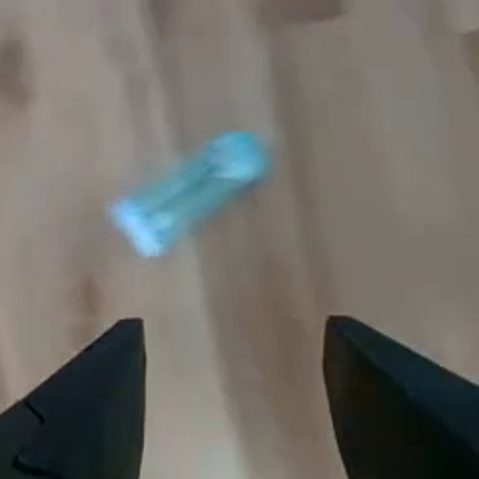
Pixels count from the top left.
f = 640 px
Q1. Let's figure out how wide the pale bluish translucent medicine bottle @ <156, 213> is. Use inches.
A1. The width of the pale bluish translucent medicine bottle @ <156, 213> is 0.9 inches.

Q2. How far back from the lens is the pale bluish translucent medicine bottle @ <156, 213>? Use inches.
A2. The estimated depth of the pale bluish translucent medicine bottle @ <156, 213> from the camera is 9.9 inches.

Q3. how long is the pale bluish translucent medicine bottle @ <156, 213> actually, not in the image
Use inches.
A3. The length of the pale bluish translucent medicine bottle @ <156, 213> is about 2.6 inches.

